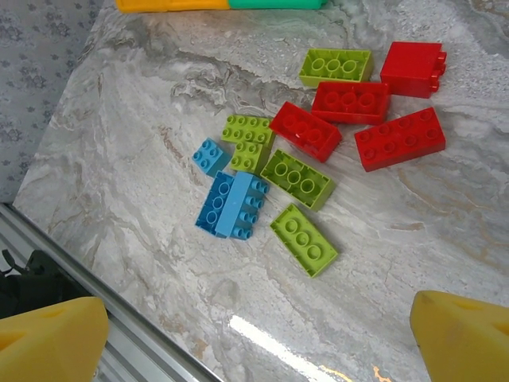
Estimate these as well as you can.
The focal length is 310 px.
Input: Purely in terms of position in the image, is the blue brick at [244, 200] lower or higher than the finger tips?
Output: higher
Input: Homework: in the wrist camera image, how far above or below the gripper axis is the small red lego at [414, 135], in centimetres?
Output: 0.8 cm up
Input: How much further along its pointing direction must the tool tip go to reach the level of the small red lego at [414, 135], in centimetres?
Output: 16.8 cm
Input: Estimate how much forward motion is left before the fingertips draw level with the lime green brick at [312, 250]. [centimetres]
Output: 15.7 cm
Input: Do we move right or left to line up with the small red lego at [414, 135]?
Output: right
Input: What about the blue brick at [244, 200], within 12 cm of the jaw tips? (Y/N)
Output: N
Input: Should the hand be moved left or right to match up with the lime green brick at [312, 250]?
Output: right
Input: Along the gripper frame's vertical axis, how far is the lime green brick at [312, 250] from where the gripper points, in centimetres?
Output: 9.2 cm down
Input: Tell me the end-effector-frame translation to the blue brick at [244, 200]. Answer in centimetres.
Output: 1.1 cm left, 6.3 cm down and 19.6 cm forward
